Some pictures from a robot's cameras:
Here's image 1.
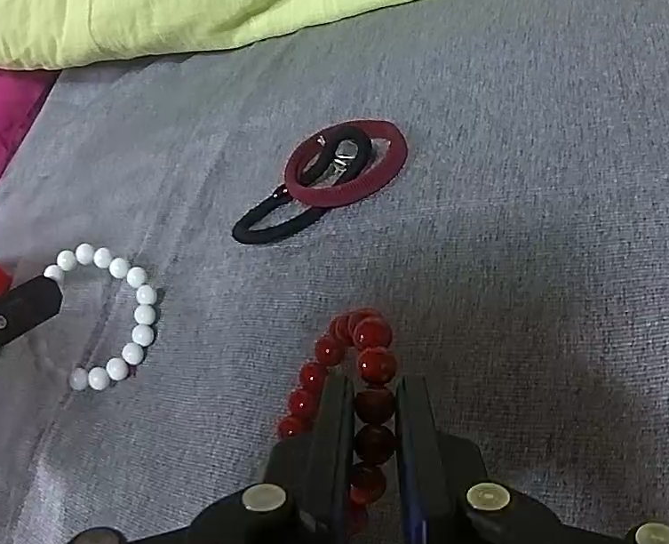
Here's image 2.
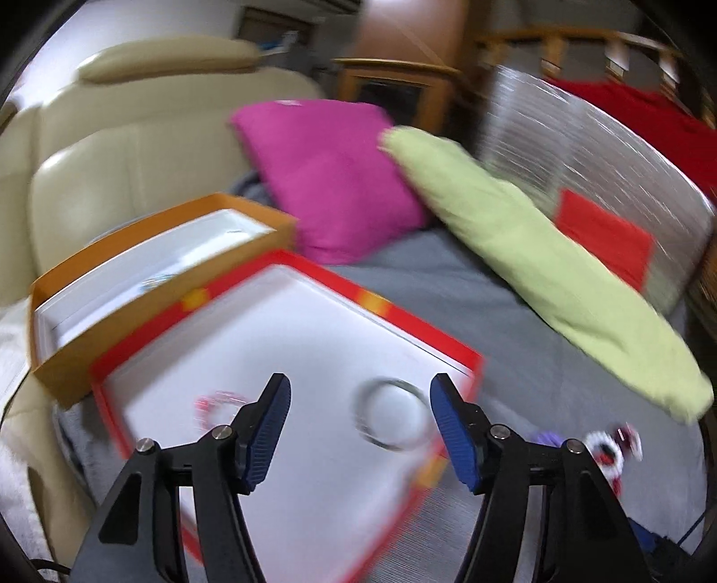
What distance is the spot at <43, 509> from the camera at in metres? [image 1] 0.195
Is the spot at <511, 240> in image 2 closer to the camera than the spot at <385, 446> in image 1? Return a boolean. False
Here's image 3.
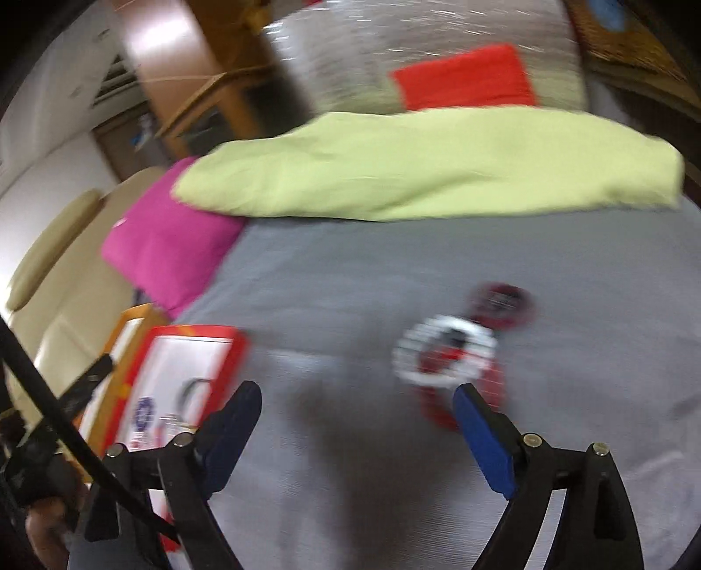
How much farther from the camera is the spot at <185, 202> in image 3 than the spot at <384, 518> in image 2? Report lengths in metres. 0.285
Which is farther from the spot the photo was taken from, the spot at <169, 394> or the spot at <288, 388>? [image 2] spot at <169, 394>
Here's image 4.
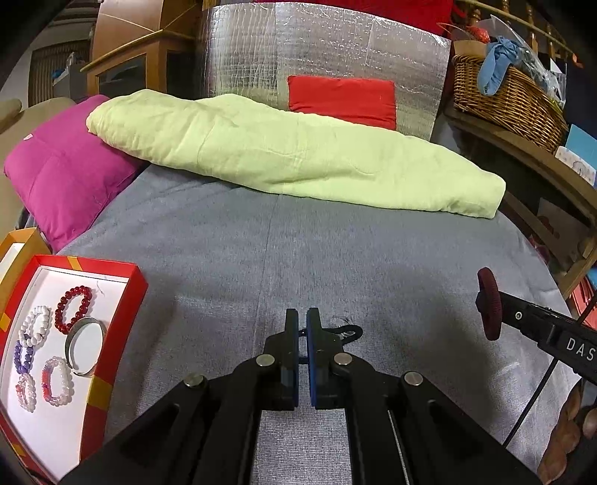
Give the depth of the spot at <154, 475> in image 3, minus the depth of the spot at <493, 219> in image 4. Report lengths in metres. -0.354
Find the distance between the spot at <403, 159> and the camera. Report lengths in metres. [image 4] 0.386
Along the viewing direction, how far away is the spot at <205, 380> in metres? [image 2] 0.204
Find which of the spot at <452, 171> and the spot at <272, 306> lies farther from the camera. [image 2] spot at <452, 171>
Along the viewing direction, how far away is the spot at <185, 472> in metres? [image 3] 0.053
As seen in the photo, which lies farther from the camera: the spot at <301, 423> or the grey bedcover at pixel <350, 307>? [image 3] grey bedcover at pixel <350, 307>
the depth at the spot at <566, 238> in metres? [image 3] 0.223
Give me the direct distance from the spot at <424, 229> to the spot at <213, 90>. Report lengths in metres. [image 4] 0.937
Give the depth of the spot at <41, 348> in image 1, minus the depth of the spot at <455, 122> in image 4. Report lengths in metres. -0.399
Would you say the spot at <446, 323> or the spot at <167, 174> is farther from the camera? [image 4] spot at <167, 174>
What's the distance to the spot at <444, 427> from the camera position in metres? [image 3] 0.163
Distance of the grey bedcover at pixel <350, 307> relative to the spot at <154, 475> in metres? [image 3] 0.235
